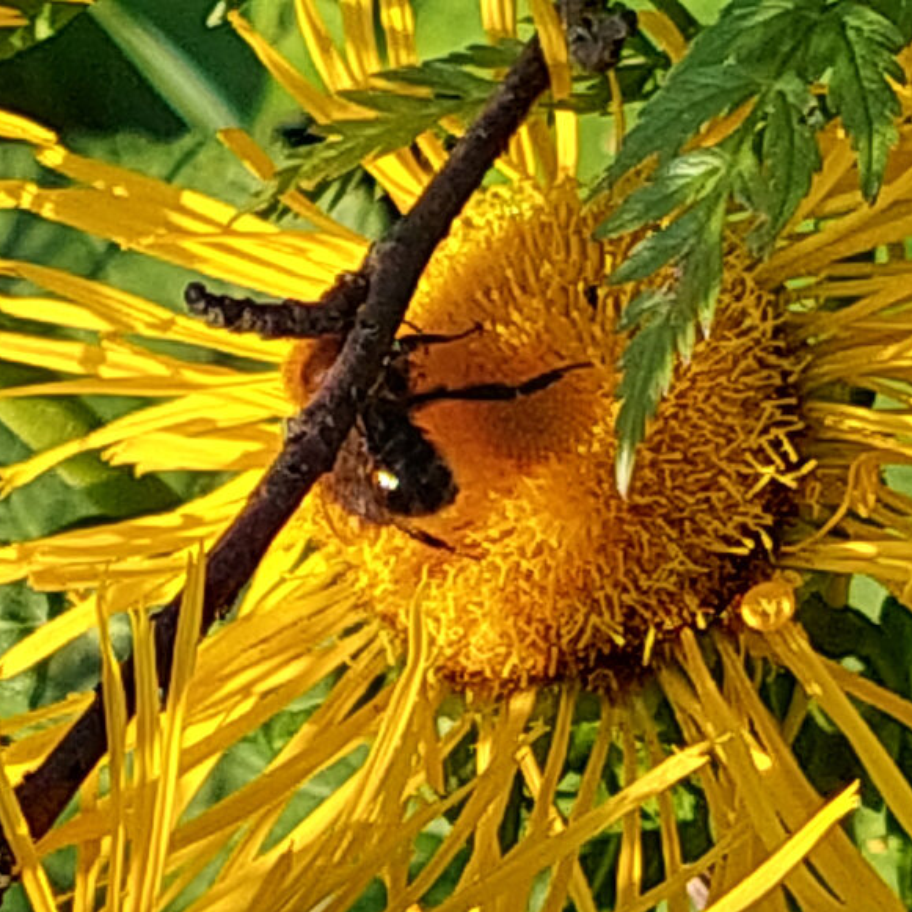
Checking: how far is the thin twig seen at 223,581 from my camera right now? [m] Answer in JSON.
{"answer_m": 0.306}
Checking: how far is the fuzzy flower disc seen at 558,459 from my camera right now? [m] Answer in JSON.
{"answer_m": 0.314}
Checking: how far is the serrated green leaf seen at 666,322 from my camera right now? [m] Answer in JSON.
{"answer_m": 0.281}
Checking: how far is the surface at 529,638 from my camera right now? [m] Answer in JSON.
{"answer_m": 0.324}
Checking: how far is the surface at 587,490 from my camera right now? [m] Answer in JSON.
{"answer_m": 0.315}
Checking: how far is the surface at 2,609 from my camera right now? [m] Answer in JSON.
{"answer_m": 0.417}
